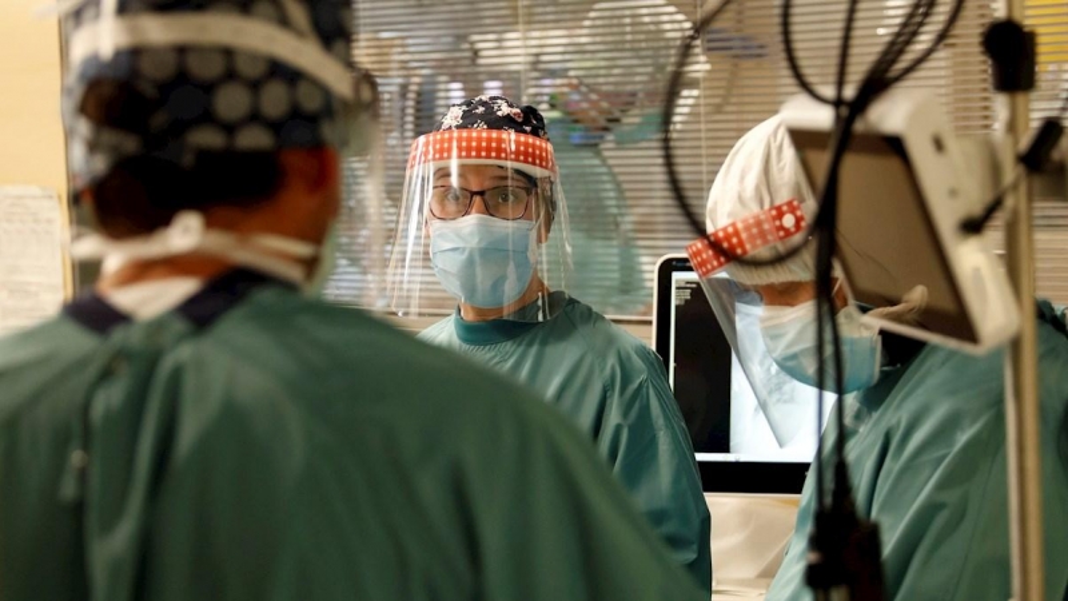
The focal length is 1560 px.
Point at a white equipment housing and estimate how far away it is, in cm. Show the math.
Position in the image: (911, 218)
Endpoints: (804, 95), (985, 349)
Span in pixels = √((985 - 804)² + (349 - 95)²) = 312 px
True span ≈ 26.9 cm
Distance from the camera = focal length × true span / span in pixels = 1560 × 26.9 / 312 = 134.5 cm
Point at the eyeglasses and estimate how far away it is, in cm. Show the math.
Position in the image: (490, 201)
Endpoints: (430, 202), (529, 201)
Span in pixels = √((529 - 430)² + (202 - 201)²) = 99 px
True span ≈ 13.7 cm
Distance from the camera = focal length × true span / span in pixels = 1560 × 13.7 / 99 = 215.9 cm
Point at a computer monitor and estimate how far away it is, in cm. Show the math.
Position in the image: (725, 394)
Endpoints: (658, 263), (781, 493)
Span in pixels = √((781 - 658)² + (493 - 263)²) = 261 px
True span ≈ 40.8 cm
Distance from the camera = focal length × true span / span in pixels = 1560 × 40.8 / 261 = 243.9 cm
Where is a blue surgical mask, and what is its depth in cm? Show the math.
Position in the image: (807, 351)
Endpoints: (760, 325), (881, 365)
Span in pixels = √((881 - 760)² + (365 - 325)²) = 127 px
True span ≈ 14.5 cm
Distance from the camera = focal length × true span / span in pixels = 1560 × 14.5 / 127 = 178.1 cm
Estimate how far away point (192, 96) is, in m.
1.17
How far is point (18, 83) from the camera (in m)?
2.89
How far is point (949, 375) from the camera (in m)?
1.62
